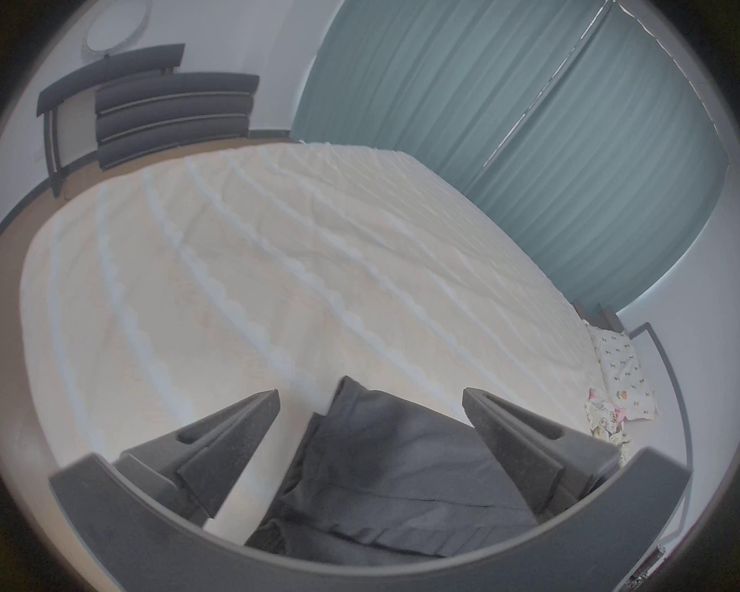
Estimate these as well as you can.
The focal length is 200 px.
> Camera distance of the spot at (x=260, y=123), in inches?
52.0 in
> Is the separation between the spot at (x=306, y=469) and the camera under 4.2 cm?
no
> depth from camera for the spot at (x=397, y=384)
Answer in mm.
185 mm
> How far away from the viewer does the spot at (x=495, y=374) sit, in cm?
25.4 cm
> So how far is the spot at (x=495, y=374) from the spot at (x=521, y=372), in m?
0.090 m
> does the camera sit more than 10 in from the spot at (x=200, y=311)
no
